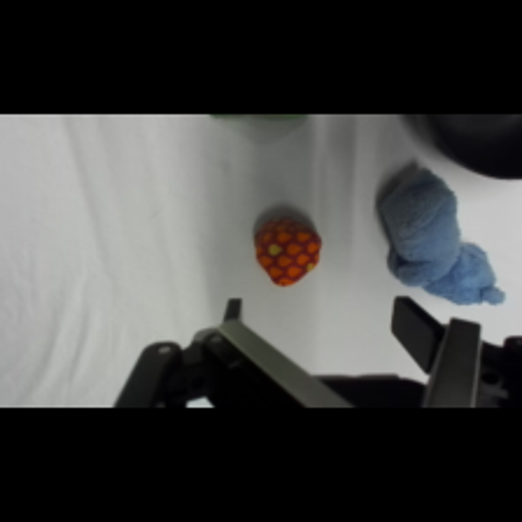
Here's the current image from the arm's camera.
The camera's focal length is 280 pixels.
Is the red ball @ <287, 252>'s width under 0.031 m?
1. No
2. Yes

1.

